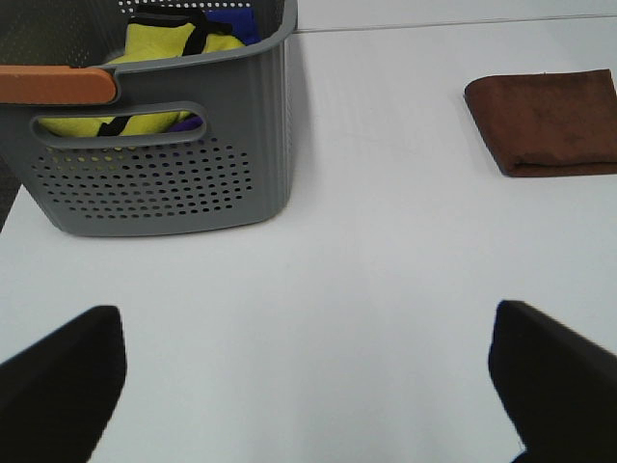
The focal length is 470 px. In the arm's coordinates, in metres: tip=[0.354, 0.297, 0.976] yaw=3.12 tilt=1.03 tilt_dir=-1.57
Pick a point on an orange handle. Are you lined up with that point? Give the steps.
Orange handle: at (58, 85)
Spot straight below the gripper: below the picture
Offset right in the picture ≈ -0.151 m
Offset up in the picture ≈ 0.188 m
Picture right, in the arm's axes = (cos(yaw), sin(yaw)) = (cos(3.12), sin(3.12)) = (-1.000, 0.022)
Picture up, in the arm's axes = (-sin(yaw), cos(yaw)) = (-0.022, -1.000)
Move = offset right × picture right + offset up × picture up = -0.151 × (-1.000, 0.022) + 0.188 × (-0.022, -1.000) = (0.147, -0.191) m
Goal = tip + move = (0.354, 0.297) + (0.147, -0.191) = (0.501, 0.106) m
Length of the move = √(0.147² + (-0.191)²) = 0.241 m
Lined up (within 0.02 m)? 0.241 ≥ 0.02, so no
